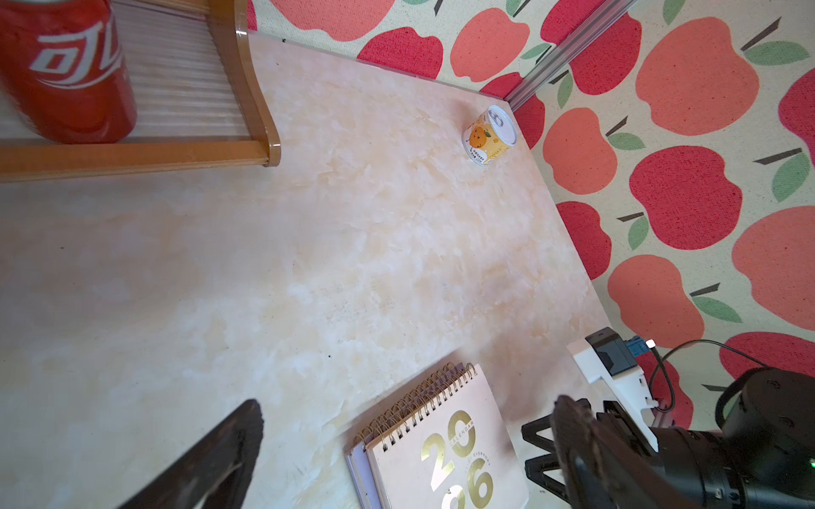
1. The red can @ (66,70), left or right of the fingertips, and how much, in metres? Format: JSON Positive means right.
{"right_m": -0.182}
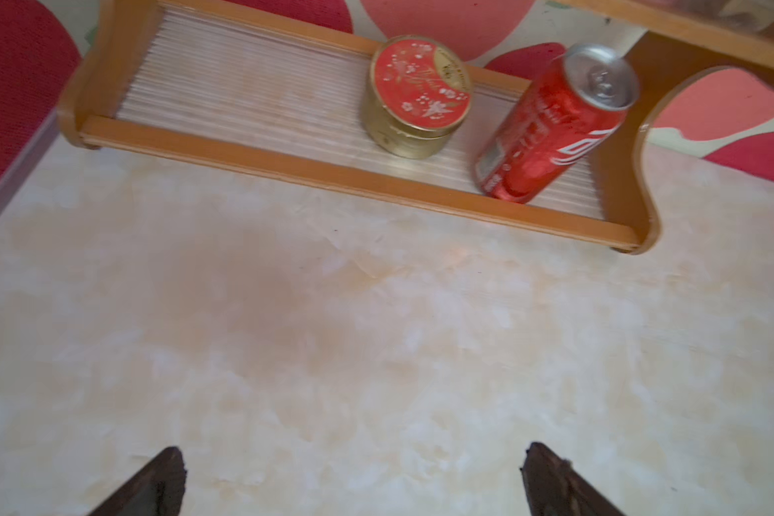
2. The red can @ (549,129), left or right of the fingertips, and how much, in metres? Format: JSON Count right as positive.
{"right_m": 0.142}
